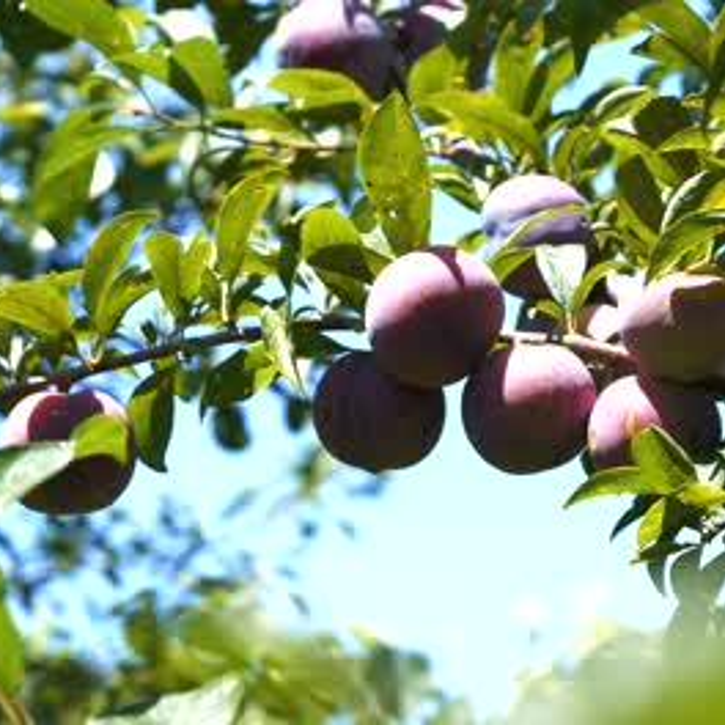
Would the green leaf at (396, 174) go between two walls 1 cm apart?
No

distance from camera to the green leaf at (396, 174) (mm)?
908 mm

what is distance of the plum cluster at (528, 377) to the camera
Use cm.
91.3 cm

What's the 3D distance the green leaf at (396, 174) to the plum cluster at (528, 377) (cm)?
8.4 cm

